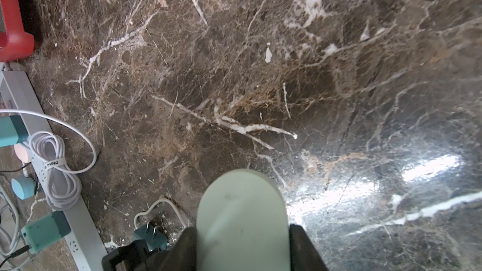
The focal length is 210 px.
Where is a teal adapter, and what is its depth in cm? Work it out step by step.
Position in the image: (2, 131)
Edge pixels: (0, 117), (5, 146)
Size in the image = sqrt((5 - 0)**2 + (146 - 117)**2) = 29 px
Physical size ~ 4.5 cm
Distance from the camera = focal length * physical size / size in the image = 210 * 4.5 / 29 = 32.6 cm
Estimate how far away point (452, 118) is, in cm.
13.0
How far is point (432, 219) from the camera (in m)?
0.144
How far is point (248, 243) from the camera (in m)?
0.085
